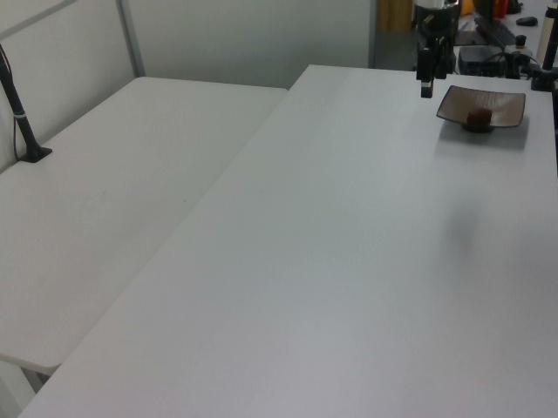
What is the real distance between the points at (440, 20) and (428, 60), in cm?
7.3
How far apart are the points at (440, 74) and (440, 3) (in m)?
0.192
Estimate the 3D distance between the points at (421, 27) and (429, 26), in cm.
1.8
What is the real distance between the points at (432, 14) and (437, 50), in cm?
6.7
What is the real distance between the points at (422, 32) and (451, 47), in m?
0.117
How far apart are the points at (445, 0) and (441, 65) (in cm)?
17.7
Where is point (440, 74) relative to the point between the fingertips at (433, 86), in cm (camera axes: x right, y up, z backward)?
2.1, 3.1, -2.4
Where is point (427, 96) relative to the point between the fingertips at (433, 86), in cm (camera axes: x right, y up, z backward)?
-2.2, -2.7, 3.5
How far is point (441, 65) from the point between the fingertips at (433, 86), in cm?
5.1
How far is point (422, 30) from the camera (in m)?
0.998
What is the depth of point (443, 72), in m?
1.104
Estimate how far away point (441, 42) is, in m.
1.020
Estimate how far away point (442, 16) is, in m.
0.964
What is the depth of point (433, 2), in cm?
94.8
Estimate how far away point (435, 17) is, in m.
0.970
